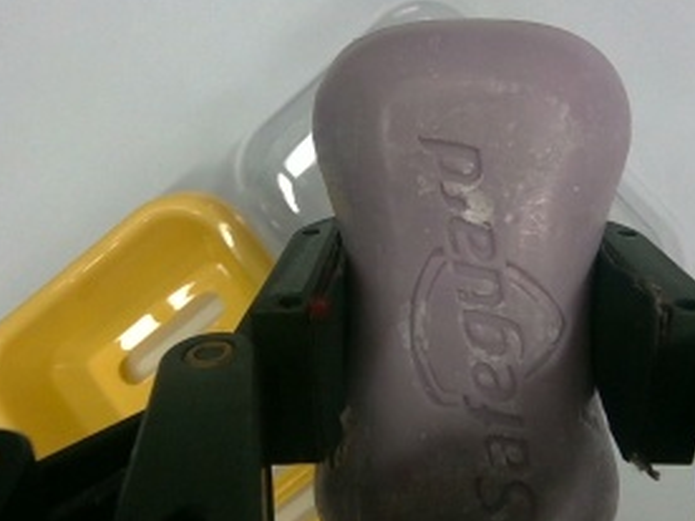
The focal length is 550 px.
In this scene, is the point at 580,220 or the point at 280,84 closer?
the point at 580,220

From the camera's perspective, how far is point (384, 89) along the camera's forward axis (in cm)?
7.2

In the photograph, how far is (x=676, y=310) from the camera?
0.200 feet

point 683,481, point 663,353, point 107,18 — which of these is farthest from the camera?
point 107,18

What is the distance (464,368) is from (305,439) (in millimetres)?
23

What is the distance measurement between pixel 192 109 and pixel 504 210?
6.31 inches

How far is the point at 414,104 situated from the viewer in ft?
0.23

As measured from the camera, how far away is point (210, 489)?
0.166 ft

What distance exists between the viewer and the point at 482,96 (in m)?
0.07

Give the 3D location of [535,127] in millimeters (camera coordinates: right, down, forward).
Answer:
(25, -18, 69)

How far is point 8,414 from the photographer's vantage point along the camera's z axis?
0.17 meters

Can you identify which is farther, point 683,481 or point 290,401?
point 683,481

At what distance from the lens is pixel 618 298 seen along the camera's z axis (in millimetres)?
71

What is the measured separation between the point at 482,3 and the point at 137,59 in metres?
0.13

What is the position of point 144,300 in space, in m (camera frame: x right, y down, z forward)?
(-0.066, 0.013, 0.190)

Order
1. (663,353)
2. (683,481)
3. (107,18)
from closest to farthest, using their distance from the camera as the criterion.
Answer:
1. (663,353)
2. (683,481)
3. (107,18)

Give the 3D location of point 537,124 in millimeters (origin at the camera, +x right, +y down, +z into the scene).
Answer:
(25, -18, 69)

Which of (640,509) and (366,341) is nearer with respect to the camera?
(366,341)

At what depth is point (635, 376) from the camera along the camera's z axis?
0.07m

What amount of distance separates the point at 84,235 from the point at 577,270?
18.6 centimetres

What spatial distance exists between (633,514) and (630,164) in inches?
4.57

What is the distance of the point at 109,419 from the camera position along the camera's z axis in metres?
0.19

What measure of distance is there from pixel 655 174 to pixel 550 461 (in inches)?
5.46
